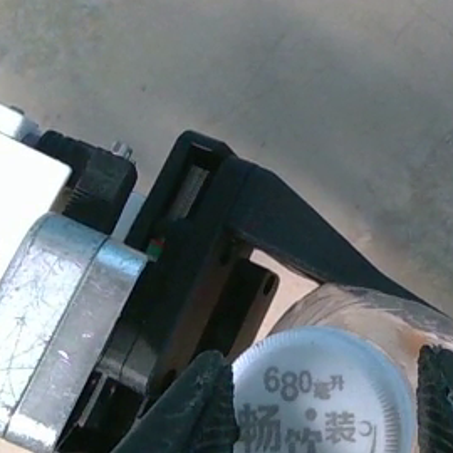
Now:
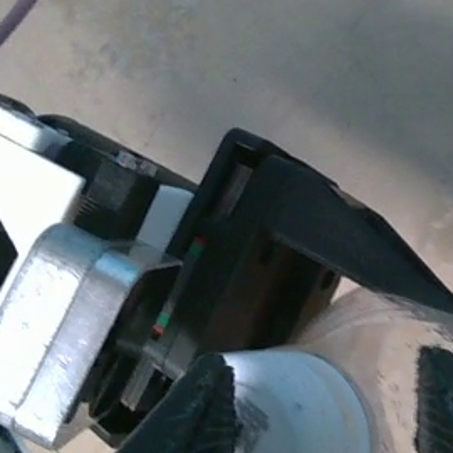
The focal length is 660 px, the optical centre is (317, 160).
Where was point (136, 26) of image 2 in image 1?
[32, 19]
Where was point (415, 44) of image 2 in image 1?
[335, 70]
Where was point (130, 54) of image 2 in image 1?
[22, 49]
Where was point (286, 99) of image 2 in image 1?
[199, 113]
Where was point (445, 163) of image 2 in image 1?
[361, 189]
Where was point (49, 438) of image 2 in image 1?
moved
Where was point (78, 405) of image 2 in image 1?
moved
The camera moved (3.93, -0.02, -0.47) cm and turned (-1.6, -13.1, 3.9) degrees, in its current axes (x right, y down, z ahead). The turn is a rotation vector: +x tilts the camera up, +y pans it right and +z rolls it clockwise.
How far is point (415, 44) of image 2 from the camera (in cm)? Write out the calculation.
Match in image 1: (335, 70)
Lens distortion: small
With the camera's turn undone = (335, 70) rotated by (1.6, 13.1, -3.9) degrees = (483, 42)
Parallax in x = 483 - 415 = 68 px
Pixels from centre = 483 - 317 = 166 px
Depth = (focal length × move right - pixels from centre × move ahead) / parallax = (660 × 3.93 - 166 × (-0.47)) / 68 = (2593.8 - (-78.02)) / 68 = 2671.82 / 68 = 39.3 cm
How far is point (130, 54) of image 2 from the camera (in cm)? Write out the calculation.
Match in image 1: (22, 49)
Lens distortion: small
With the camera's turn undone = (22, 49) rotated by (1.6, 13.1, -3.9) degrees = (181, 53)
Parallax in x = 181 - 130 = 51 px
Pixels from centre = 181 - 317 = -136 px
Depth = (focal length × move right - pixels from centre × move ahead) / parallax = (660 × 3.93 - (-136) × (-0.47)) / 51 = (2593.8 - 63.92) / 51 = 2529.88 / 51 = 49.6 cm
